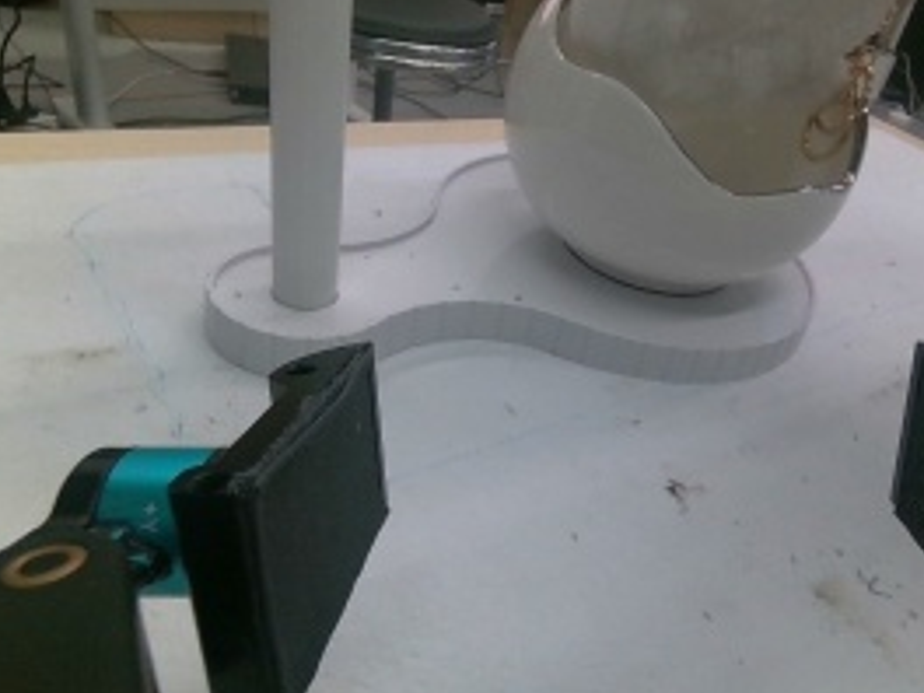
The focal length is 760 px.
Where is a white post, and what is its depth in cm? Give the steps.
Position in the image: (302, 180)
Edges: (274, 138), (344, 138)
Apparent span = 344 - 274 = 70 px
Physical span: about 1.9 cm
Depth = focal length * physical span / apparent span = 760 * 1.9 / 70 = 20.6 cm
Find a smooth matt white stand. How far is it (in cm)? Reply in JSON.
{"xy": [495, 288], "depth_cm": 27.6}
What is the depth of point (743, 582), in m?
0.21
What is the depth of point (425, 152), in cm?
37.0
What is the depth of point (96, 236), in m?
0.27
